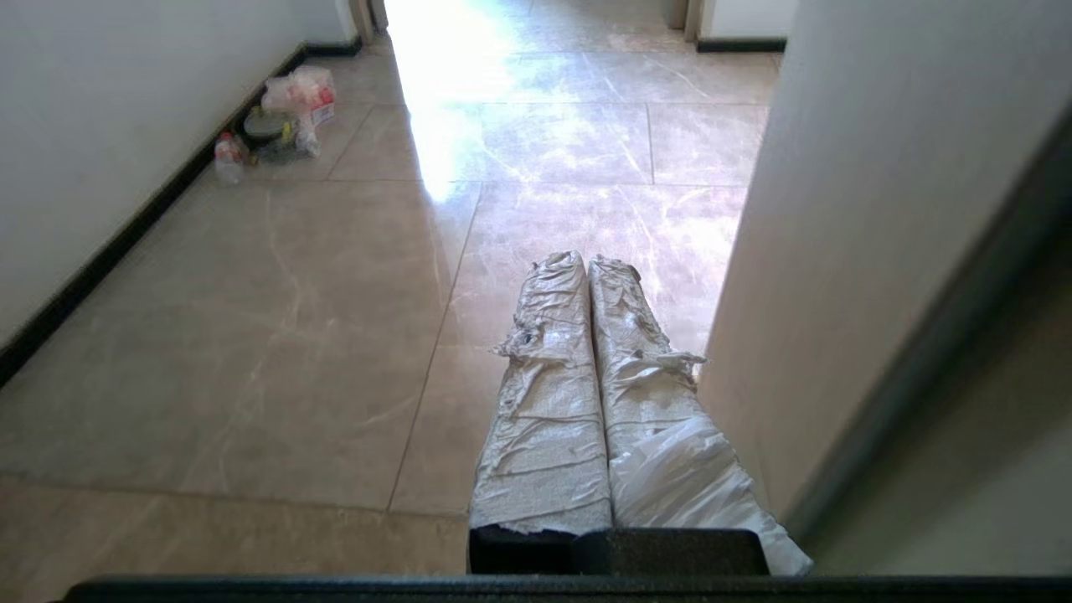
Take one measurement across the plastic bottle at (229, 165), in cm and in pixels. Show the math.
Physical span ≈ 14.2 cm
Edges: (229, 132), (229, 185)
Span in the image = 185 - 132 = 53 px
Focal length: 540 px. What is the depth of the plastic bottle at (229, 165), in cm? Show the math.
Distance from the camera = focal length × physical span / span in the image = 540 × 14.2 / 53 = 144.7 cm
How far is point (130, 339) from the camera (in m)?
1.017
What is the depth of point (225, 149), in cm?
138.7
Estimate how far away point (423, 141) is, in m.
1.478
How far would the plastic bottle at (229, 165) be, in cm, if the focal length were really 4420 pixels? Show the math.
Distance from the camera = focal length × physical span / span in the image = 4420 × 14.2 / 53 = 1184.2 cm
